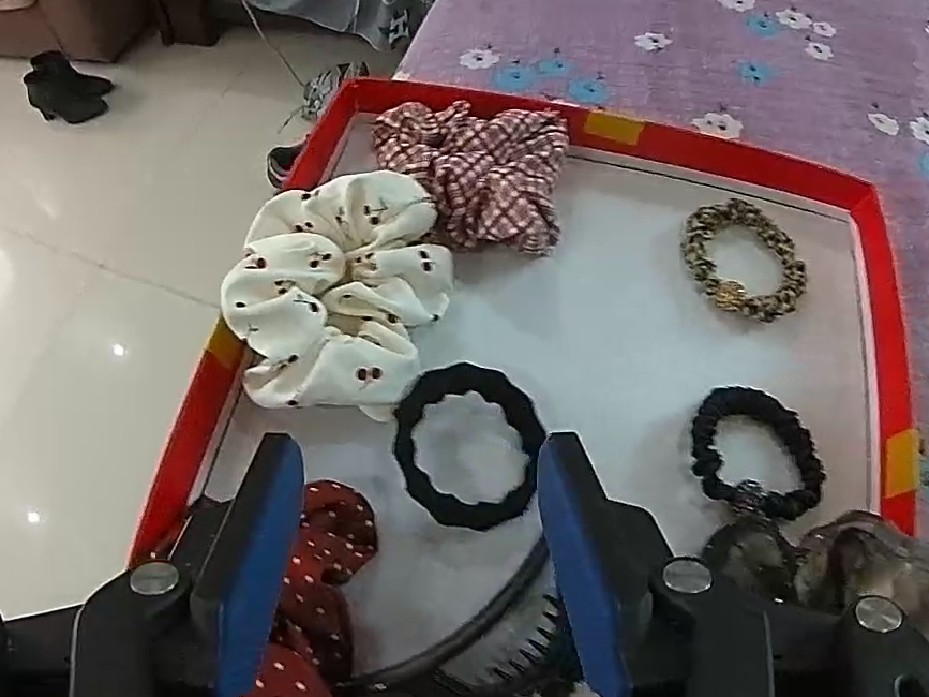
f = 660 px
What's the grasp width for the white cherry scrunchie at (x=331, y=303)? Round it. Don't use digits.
Eight centimetres.
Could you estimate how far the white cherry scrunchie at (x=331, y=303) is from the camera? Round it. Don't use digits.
Twenty-three centimetres.
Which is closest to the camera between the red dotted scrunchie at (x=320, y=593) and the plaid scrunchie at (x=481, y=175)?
The red dotted scrunchie.
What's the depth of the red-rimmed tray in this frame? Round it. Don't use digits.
Twenty-four centimetres.
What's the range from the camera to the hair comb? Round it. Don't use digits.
Sixteen centimetres.
